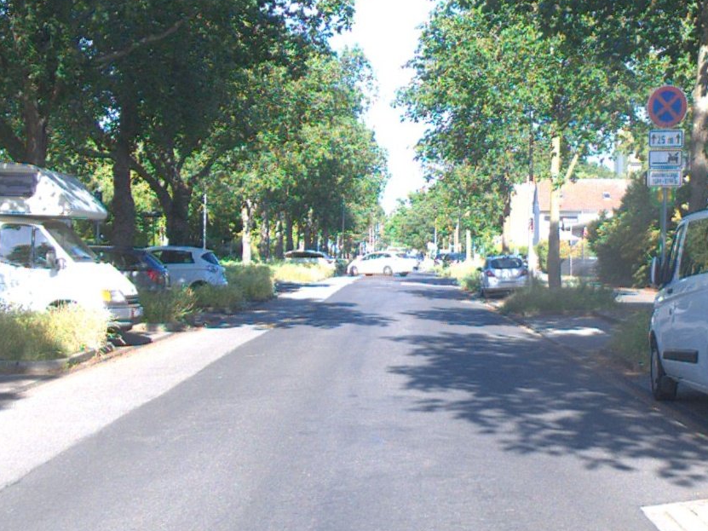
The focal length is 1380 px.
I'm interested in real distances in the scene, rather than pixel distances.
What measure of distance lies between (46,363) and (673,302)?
8.18m

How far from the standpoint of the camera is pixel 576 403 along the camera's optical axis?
14.9m

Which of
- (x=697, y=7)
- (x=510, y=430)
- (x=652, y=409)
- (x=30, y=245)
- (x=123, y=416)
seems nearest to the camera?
(x=510, y=430)

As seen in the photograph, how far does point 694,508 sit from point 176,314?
19463mm

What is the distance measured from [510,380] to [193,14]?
39.5 feet

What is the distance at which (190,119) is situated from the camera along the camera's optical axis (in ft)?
117

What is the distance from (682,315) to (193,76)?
19.2 meters

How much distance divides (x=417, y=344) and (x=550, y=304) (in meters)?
12.9

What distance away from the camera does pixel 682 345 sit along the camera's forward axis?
45.2ft

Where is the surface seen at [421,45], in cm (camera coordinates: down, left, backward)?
(-589, -189, -3861)

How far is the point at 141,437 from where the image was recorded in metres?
11.6

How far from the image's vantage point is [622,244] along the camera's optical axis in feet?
189

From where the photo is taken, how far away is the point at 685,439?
12.1 meters

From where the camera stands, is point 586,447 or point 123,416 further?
point 123,416

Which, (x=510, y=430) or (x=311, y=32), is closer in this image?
(x=510, y=430)

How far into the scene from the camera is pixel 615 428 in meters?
12.9

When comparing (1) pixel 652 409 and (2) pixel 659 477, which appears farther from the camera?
(1) pixel 652 409

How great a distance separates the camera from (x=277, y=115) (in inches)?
1769

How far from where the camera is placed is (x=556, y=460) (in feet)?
34.2

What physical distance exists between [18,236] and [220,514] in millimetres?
15423

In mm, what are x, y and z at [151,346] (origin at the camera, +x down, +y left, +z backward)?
(1312, 3456, -23691)

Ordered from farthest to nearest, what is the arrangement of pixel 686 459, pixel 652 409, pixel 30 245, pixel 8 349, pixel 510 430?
1. pixel 30 245
2. pixel 8 349
3. pixel 652 409
4. pixel 510 430
5. pixel 686 459

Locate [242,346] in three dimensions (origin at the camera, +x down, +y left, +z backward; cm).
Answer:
(130, 188, -2343)
